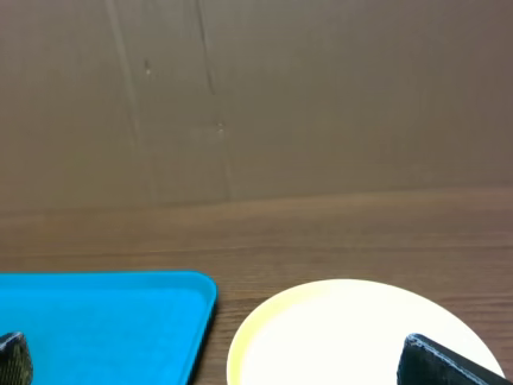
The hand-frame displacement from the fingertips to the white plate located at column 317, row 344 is 3 inches to the right, 6 inches down and 7 inches forward.
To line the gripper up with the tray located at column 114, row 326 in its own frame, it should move 4 inches to the left and 8 inches down.
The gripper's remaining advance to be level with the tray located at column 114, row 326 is 10 inches.
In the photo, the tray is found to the left of the gripper.
